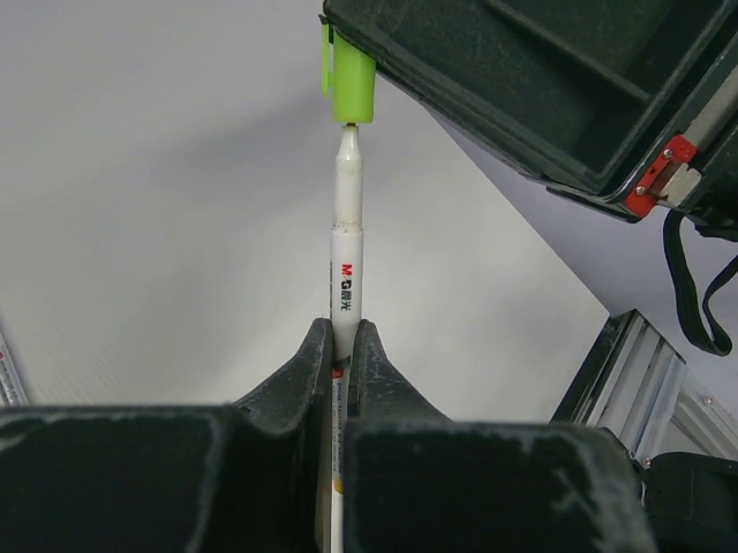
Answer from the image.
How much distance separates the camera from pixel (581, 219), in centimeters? 56.7 centimeters from the camera.
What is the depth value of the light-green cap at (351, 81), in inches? I'd estimate 4.5 inches.
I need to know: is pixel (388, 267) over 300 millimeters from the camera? Yes
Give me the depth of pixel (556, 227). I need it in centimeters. I'd say 59.4 centimeters.
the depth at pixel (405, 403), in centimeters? About 8.3 centimeters.
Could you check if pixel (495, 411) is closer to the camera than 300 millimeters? No
